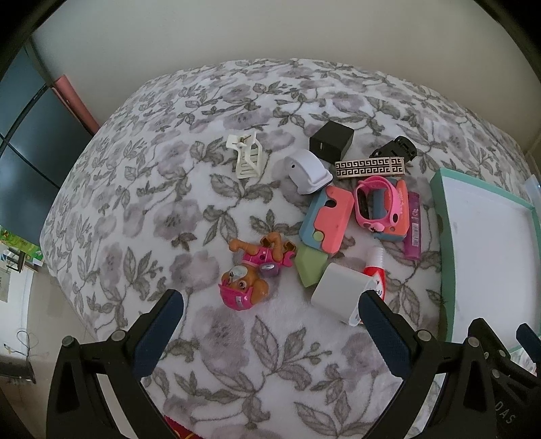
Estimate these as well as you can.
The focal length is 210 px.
<question>Which way across the photo must the white clip be dragged so that it reaches the pink watch? Pick right or left.
(a) right (b) left</question>
<answer>a</answer>
<question>which way must the red-and-white bottle travel sideways to end up centred in the photo?
(a) left (b) right</question>
<answer>a</answer>
<question>Seen from the camera, does the white clip have to move closer or farther to get over to the white charger block at (339, 292)?
(a) closer (b) farther</question>
<answer>a</answer>
<question>Going by the image alone, is the black cube at (331, 140) on the right or the left of the purple tube?
(a) right (b) left</question>
<answer>b</answer>
<question>Which side of the image would the pink toy dog move toward on its way to the white charger block at (339, 292), the left or the right?
(a) right (b) left</question>
<answer>a</answer>
<question>Is the coral-and-blue case at (324, 219) sitting left or right of the purple tube in the photo?
(a) right (b) left</question>
<answer>b</answer>
<question>Is the coral-and-blue case at (324, 219) slimmer than 8.6 centimetres?
(a) Yes (b) No</question>
<answer>a</answer>
